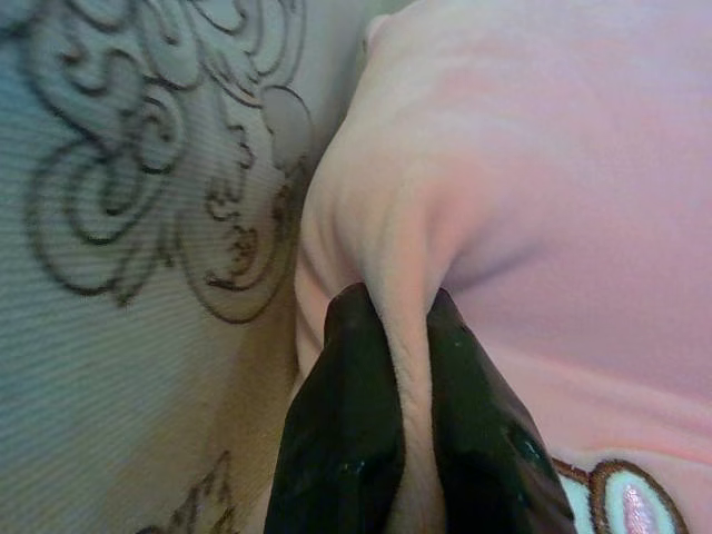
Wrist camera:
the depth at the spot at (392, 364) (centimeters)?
6.7

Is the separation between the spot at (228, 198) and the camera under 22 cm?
yes

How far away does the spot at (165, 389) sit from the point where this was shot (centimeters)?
10.3

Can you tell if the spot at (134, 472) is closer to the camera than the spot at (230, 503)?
yes

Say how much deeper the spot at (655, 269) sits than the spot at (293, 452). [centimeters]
4.7

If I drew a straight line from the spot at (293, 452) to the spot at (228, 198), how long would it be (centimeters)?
6.9

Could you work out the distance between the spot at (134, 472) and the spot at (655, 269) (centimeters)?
12.9

